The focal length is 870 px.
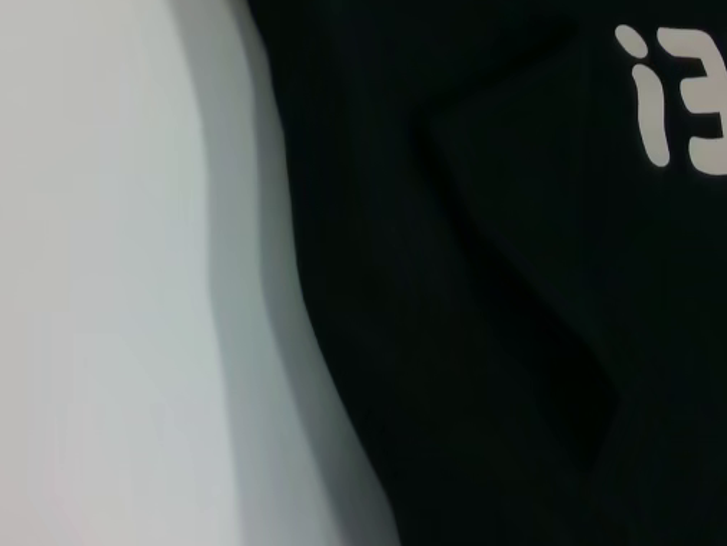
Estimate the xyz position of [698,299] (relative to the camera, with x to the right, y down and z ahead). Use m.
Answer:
(0.105, 0.008, 0.273)

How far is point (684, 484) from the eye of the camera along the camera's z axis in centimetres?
24.8

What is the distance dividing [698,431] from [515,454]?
0.259 feet

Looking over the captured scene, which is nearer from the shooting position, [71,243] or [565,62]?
[71,243]

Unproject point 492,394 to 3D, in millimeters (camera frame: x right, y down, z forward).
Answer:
(31, 30, 212)

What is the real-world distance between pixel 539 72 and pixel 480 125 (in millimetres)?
31

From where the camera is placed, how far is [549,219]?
23.4 cm

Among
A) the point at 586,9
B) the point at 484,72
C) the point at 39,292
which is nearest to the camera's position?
the point at 39,292

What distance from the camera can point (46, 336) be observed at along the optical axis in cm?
17.6

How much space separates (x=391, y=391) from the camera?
0.20 m

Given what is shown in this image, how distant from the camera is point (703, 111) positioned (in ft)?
0.99

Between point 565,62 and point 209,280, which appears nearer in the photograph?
point 209,280

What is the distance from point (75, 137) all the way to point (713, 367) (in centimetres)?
19.5

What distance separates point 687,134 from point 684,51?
0.03 meters

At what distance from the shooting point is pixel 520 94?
243 millimetres

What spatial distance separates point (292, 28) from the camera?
21.6 cm

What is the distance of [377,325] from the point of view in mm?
203

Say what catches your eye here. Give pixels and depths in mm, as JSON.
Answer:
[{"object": "shirt", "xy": [582, 374], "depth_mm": 224}]
